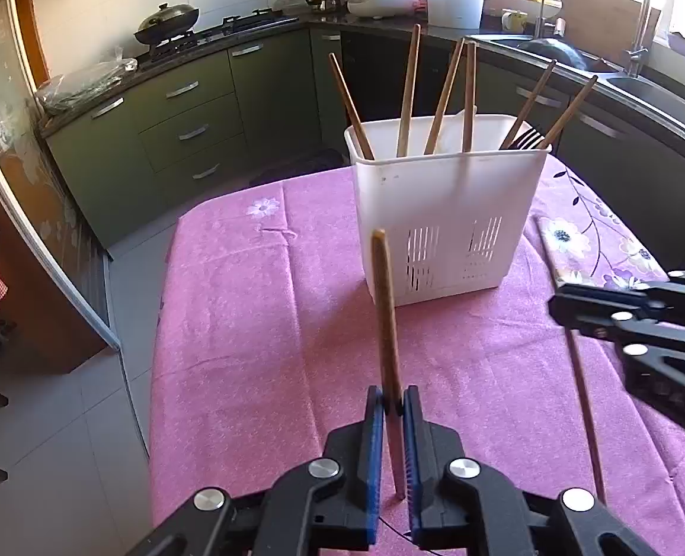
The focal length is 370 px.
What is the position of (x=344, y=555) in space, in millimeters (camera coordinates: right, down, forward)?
(-5, 189, 198)

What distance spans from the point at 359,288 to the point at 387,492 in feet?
0.636

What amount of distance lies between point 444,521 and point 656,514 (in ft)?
0.929

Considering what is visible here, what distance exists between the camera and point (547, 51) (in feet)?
2.571

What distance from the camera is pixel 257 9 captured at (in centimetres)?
154.9

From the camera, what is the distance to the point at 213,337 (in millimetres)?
338

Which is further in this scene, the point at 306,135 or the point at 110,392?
the point at 306,135

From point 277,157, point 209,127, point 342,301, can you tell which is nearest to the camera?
point 342,301

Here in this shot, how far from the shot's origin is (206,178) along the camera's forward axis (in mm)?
1696

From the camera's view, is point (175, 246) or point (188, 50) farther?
point (188, 50)

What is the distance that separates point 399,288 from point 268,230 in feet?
0.650

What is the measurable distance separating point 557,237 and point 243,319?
36.4cm

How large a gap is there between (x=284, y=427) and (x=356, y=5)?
153.7 cm

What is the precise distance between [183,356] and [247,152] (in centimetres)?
161.4

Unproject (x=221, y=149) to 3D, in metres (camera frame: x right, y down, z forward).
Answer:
(-0.602, -0.630, 1.641)

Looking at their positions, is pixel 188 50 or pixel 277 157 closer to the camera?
pixel 188 50

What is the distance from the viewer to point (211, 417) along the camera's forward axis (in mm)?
281

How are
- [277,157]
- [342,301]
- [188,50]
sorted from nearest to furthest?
[342,301]
[188,50]
[277,157]

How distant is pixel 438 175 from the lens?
228 millimetres

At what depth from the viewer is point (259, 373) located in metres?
0.306

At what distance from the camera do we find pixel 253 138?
1.702 metres

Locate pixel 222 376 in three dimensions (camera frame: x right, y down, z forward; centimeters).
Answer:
(-11.0, 8.6, 30.7)

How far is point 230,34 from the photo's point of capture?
1364 millimetres
